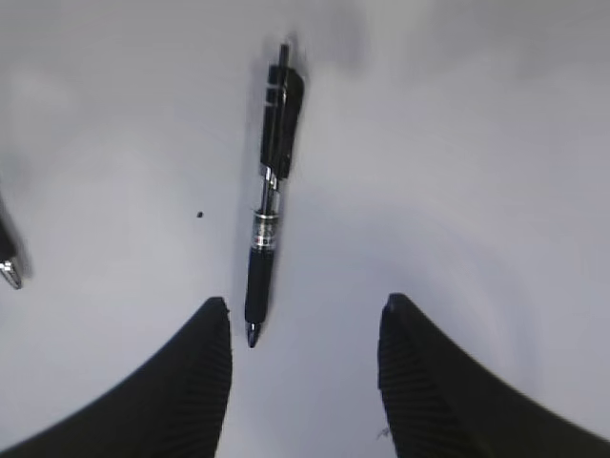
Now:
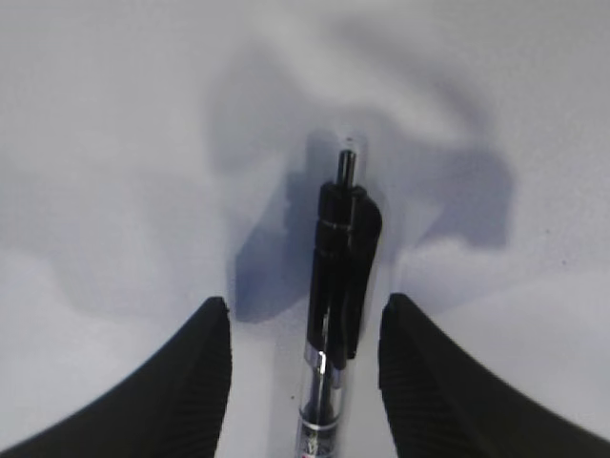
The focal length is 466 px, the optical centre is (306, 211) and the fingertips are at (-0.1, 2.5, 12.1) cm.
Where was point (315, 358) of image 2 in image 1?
[264, 170]
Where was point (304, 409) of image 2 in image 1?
[257, 208]
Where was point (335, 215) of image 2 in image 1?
[277, 79]
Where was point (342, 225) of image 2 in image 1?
[281, 86]
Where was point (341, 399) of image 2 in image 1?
[280, 202]
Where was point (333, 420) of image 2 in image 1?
[274, 214]
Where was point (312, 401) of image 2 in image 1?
[262, 204]
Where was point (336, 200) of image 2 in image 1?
[278, 72]
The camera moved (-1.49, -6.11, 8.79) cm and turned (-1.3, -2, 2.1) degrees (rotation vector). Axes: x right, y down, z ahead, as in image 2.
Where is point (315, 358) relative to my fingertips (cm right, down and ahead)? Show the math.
Same point in image 1: (264, 170)
Lens distortion: small
Corrected for the turn = (264, 170) rotated by (1.3, 2, -2.1) degrees = (279, 161)
Disparity in y = 161 - 358 = -197 px
Pixels from centre = 161 - 211 = -50 px
Depth = (focal length * move down - pixels from centre * move ahead) / disparity = (466 * (-6.11) - (-50) * 8.79) / (-197) = (-2847.26 - (-439.5)) / (-197) = -2407.76 / (-197) = 12.2 cm
Right of the camera = (x - centre x) * depth / focal length = (315 - 306) * 12.2 / 466 = 0.2 cm
Down from the camera = (y - centre y) * depth / focal length = (358 - 211) * 12.2 / 466 = 3.8 cm
Offset = (right, down, depth) - fingertips = (0.2, 3.8, 12.2) - (-0.1, 2.5, 12.1) = (0.3, 1.3, 0.1) cm
Between the fingers? maybe
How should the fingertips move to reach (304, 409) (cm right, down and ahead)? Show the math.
Same point in image 1: (257, 208)
Lens distortion: small
Corrected for the turn = (257, 208) rotated by (1.3, 2, -2.1) degrees = (273, 199)
Disparity in y = 199 - 409 = -210 px
Pixels from centre = 199 - 211 = -12 px
Depth = (focal length * move down - pixels from centre * move ahead) / disparity = (466 * (-6.11) - (-12) * 8.79) / (-210) = (-2847.26 - (-105.48)) / (-210) = -2741.78 / (-210) = 13.1 cm
Right of the camera = (x - centre x) * depth / focal length = (304 - 306) * 13.1 / 466 = -0.1 cm
Down from the camera = (y - centre y) * depth / focal length = (409 - 211) * 13.1 / 466 = 5.6 cm
Offset = (right, down, depth) - fingertips = (-0.1, 5.6, 13.1) - (-0.1, 2.5, 12.1) = (0.0, 3.1, 1.0) cm
Between the fingers? no
